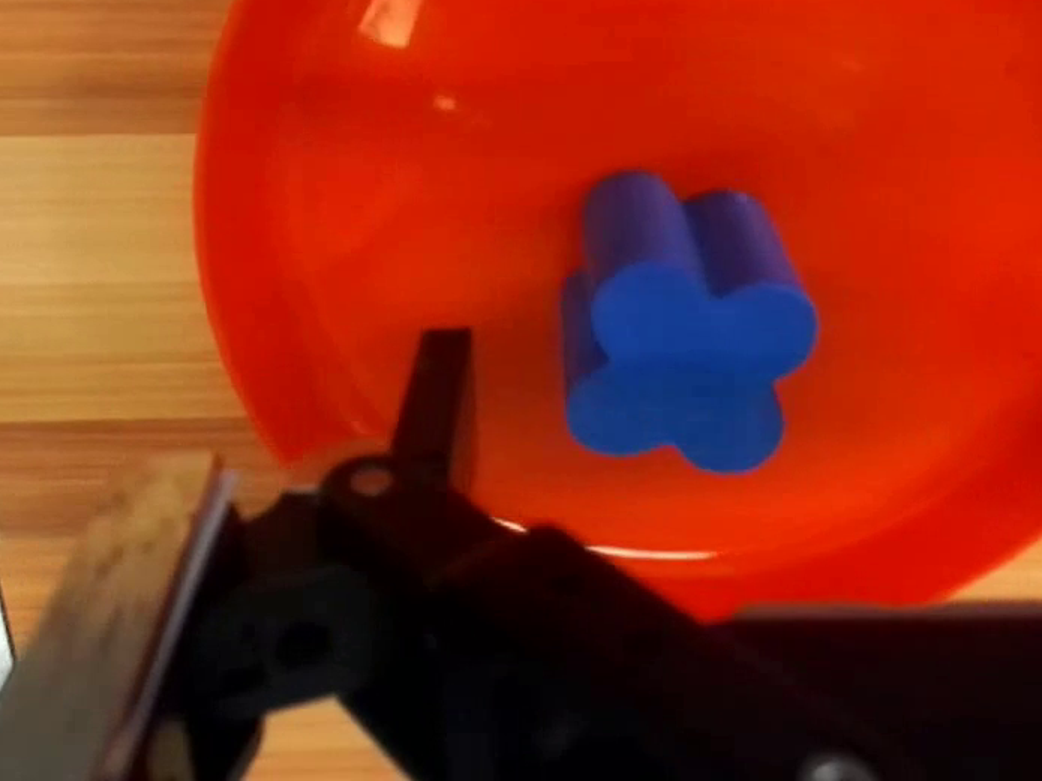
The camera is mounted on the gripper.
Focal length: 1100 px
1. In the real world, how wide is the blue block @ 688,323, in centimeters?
5
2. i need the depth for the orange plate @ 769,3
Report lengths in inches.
8
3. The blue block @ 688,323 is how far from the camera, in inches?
8
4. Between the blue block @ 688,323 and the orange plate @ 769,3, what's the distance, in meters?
0.06
